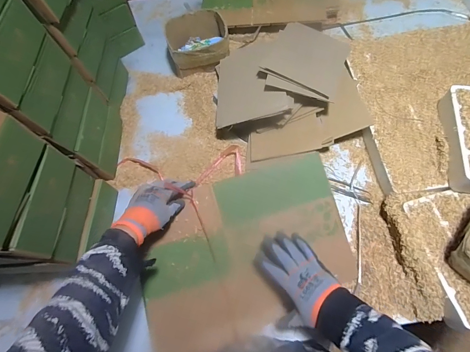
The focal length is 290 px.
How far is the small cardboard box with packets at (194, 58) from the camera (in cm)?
93.7
